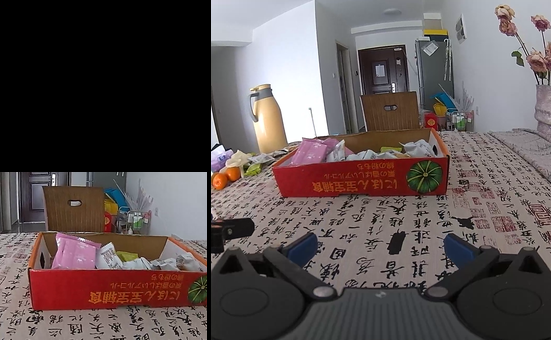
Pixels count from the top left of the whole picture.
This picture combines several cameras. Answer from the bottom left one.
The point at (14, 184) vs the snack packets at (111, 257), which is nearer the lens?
the snack packets at (111, 257)

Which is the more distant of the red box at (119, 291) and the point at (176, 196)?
the point at (176, 196)

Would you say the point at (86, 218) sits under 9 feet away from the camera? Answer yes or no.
yes

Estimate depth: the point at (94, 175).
10.0 feet

